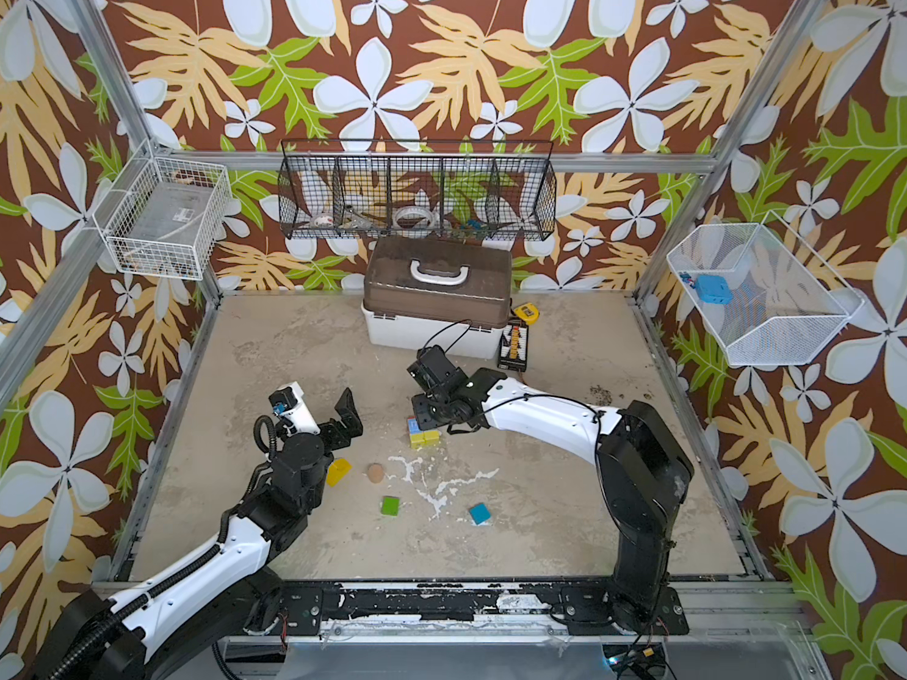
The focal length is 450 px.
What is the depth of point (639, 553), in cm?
57.2
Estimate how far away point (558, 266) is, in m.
1.208
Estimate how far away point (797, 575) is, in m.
0.772
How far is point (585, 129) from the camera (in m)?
0.912
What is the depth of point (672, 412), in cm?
100.6
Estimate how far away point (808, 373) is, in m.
0.744
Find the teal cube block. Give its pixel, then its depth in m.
(480, 513), 0.859 m
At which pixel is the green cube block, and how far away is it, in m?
(390, 505), 0.868 m
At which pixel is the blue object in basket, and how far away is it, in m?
(713, 289), 0.870 m
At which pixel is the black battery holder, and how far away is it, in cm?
(514, 343), 110.3 cm
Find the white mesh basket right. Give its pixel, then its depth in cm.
(786, 304), 79.2 cm
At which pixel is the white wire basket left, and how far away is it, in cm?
(168, 217), 87.3 cm
